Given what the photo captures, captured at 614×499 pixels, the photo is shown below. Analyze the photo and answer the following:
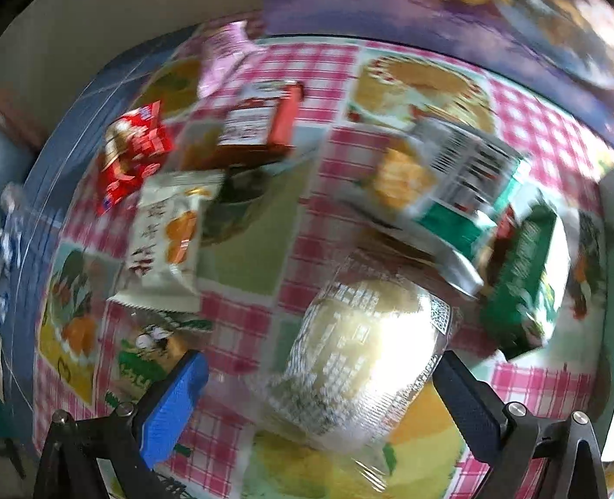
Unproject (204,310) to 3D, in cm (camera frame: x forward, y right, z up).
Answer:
(13.9, -5.7, -3.3)

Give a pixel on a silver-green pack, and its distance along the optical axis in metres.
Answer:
[450,182], 0.085 metres

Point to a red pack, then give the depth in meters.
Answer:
(133,151), 0.148 meters

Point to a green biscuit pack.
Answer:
(524, 282)

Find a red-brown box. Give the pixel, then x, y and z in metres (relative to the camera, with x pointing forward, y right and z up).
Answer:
[259, 121], at (0.146, -0.029, 0.077)

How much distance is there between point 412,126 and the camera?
0.329 feet

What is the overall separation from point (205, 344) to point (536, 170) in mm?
251

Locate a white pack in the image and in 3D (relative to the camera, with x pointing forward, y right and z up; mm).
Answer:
(167, 247), at (132, -76, 2)

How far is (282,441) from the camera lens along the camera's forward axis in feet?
0.362

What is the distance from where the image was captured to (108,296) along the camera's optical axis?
15.4cm

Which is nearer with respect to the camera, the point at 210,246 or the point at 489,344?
the point at 489,344

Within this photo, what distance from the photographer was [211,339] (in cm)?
13.3

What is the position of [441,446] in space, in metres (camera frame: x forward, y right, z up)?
(0.097, 0.069, -0.100)

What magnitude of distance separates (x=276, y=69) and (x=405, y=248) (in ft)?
0.679

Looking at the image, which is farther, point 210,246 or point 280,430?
point 210,246

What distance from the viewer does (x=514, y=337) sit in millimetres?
89

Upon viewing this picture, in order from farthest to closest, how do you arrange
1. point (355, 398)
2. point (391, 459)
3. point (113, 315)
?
point (113, 315)
point (391, 459)
point (355, 398)

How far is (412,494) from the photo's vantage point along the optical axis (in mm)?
89

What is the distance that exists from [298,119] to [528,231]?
0.522ft

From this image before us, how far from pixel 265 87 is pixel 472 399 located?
200mm

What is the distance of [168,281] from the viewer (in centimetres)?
12.8

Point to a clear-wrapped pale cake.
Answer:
(363,347)

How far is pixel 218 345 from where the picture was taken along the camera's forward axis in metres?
0.131
